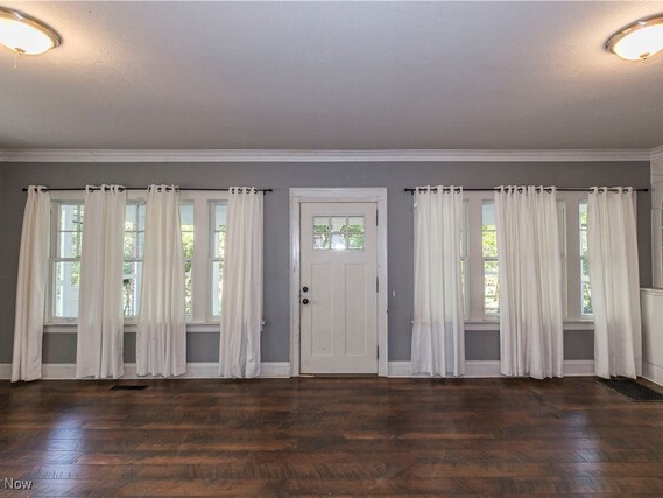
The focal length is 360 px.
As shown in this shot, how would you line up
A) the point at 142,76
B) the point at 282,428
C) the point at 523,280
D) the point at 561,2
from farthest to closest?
the point at 523,280, the point at 282,428, the point at 142,76, the point at 561,2

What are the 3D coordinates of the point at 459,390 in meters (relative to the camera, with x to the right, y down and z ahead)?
(1.33, 1.46, 3.72)

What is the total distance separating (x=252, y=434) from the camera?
2851 mm

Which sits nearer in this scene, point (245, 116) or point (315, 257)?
point (245, 116)

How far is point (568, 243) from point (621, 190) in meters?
0.81

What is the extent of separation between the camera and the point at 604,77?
2409 mm

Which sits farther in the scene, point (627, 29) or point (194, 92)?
point (194, 92)

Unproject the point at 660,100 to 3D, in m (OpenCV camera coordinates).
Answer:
(2.58, -1.16, 2.78)

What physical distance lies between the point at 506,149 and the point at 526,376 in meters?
2.58

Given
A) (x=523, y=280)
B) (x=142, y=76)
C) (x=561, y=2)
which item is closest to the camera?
(x=561, y=2)

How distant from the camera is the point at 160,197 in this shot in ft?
13.6

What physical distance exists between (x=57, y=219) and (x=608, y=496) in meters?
5.64

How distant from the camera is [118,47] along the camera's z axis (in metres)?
2.11

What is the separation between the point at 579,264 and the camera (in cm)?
416

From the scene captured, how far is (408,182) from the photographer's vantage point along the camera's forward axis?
13.9 ft

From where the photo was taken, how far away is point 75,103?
114 inches

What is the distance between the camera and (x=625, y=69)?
7.55ft

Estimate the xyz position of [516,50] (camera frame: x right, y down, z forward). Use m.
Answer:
(1.09, -1.17, 2.10)

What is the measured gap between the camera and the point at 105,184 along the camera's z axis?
4.20 metres

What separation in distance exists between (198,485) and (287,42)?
2.68m

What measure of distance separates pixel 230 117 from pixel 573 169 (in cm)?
386

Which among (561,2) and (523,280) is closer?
(561,2)

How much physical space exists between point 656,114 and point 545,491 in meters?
3.16
